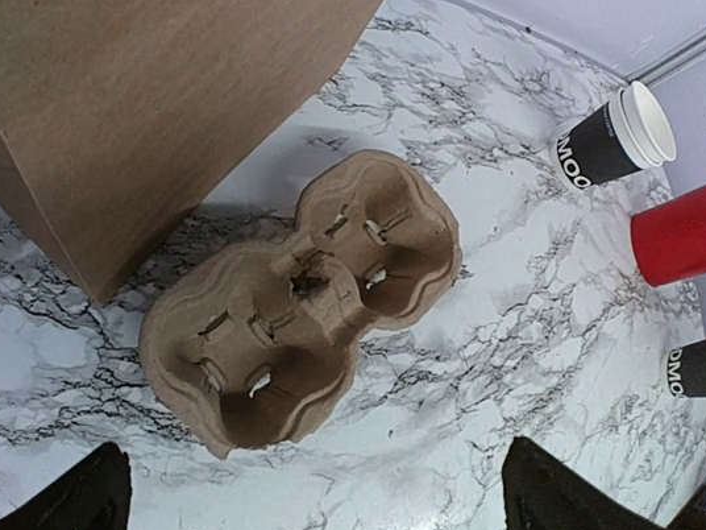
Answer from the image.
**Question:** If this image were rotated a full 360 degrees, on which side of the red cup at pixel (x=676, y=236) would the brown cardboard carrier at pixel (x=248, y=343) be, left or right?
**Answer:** Left

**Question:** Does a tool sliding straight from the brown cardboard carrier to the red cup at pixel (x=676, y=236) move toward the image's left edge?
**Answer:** No

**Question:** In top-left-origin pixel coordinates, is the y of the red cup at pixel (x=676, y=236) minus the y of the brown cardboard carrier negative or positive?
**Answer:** Negative

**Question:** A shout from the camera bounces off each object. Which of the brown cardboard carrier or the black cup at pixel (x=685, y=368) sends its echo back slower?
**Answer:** The black cup

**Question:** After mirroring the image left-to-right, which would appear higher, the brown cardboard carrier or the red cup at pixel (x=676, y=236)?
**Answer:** The red cup

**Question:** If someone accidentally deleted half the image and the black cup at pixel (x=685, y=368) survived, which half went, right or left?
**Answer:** Left

